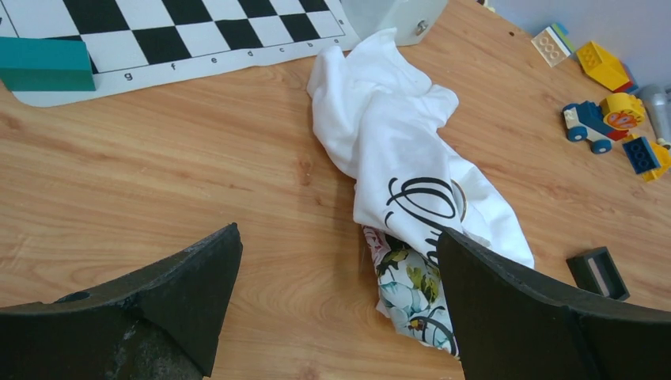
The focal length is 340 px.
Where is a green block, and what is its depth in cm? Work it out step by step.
Location: (45, 65)
Edges: (47, 39), (47, 90)
Span in the image = 90 - 39 = 51 px
Actual span ≈ 3.4 cm
Distance from the camera = focal length · actual span / span in the image = 340 · 3.4 / 51 = 22.7 cm
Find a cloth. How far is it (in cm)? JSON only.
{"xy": [425, 193], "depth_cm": 24.1}
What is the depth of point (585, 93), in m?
0.657
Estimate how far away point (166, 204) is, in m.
0.253
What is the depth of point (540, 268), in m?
0.413
